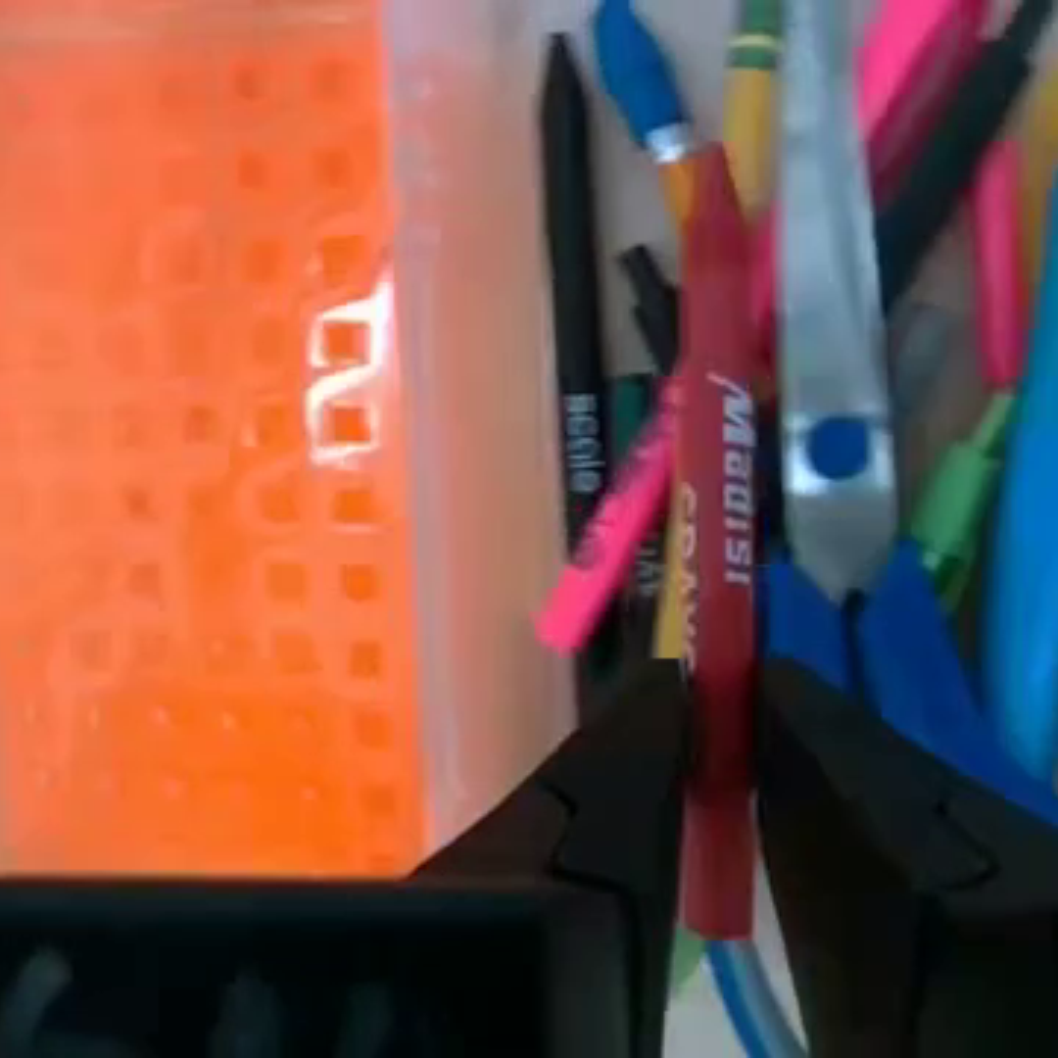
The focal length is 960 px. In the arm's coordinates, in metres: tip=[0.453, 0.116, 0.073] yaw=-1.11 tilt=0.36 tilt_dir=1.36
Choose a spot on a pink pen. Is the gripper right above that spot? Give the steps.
Pink pen: pixel (627, 530)
Where the gripper would land: (770, 638)
Error right in the image ≈ -0.024 m
Error up in the image ≈ 0.014 m
Image right, in the arm's axes = (cos(yaw), sin(yaw)) = (cos(-1.11), sin(-1.11)) = (0.445, -0.896)
Image up, in the arm's axes = (-sin(yaw), cos(yaw)) = (0.896, 0.445)
Move = error right · image right + error up · image up = -0.024 · (0.445, -0.896) + 0.014 · (0.896, 0.445) = (0.002, 0.028) m
New position = tip + move = (0.453, 0.116) + (0.002, 0.028) = (0.455, 0.144) m
Distance to move = √(0.002² + 0.028²) = 0.028 m
Lined up (within 0.02 m)? 0.028 ≥ 0.02, so no
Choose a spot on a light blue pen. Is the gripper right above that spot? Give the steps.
Light blue pen: pixel (1053, 439)
Where the gripper would land: (770, 638)
Error right in the image ≈ 0.039 m
Error up in the image ≈ 0.030 m
Image right, in the arm's axes = (cos(yaw), sin(yaw)) = (cos(-1.11), sin(-1.11)) = (0.445, -0.896)
Image up, in the arm's axes = (-sin(yaw), cos(yaw)) = (0.896, 0.445)
Move = error right · image right + error up · image up = 0.039 · (0.445, -0.896) + 0.030 · (0.896, 0.445) = (0.044, -0.022) m
New position = tip + move = (0.453, 0.116) + (0.044, -0.022) = (0.497, 0.094) m
Distance to move = √(0.044² + (-0.022)²) = 0.049 m
Lined up (within 0.02 m)? 0.049 ≥ 0.02, so no
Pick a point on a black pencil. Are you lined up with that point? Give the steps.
Black pencil: pixel (571, 295)
Where the gripper would land: (770, 638)
Error right in the image ≈ -0.037 m
Error up in the image ≈ 0.053 m
Image right, in the arm's axes = (cos(yaw), sin(yaw)) = (cos(-1.11), sin(-1.11)) = (0.445, -0.896)
Image up, in the arm's axes = (-sin(yaw), cos(yaw)) = (0.896, 0.445)
Move = error right · image right + error up · image up = -0.037 · (0.445, -0.896) + 0.053 · (0.896, 0.445) = (0.031, 0.057) m
New position = tip + move = (0.453, 0.116) + (0.031, 0.057) = (0.484, 0.173) m
Distance to move = √(0.031² + 0.057²) = 0.065 m
Lined up (within 0.02 m)? 0.065 ≥ 0.02, so no
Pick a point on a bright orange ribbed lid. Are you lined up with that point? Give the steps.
Bright orange ribbed lid: pixel (160, 439)
Where the gripper would land: (770, 638)
Error right in the image ≈ -0.140 m
Error up in the image ≈ 0.028 m
Image right, in the arm's axes = (cos(yaw), sin(yaw)) = (cos(-1.11), sin(-1.11)) = (0.445, -0.896)
Image up, in the arm's axes = (-sin(yaw), cos(yaw)) = (0.896, 0.445)
Move = error right · image right + error up · image up = -0.140 · (0.445, -0.896) + 0.028 · (0.896, 0.445) = (-0.037, 0.138) m
New position = tip + move = (0.453, 0.116) + (-0.037, 0.138) = (0.416, 0.254) m
Distance to move = √((-0.037)² + 0.138²) = 0.143 m
Lined up (within 0.02 m)? 0.143 ≥ 0.02, so no
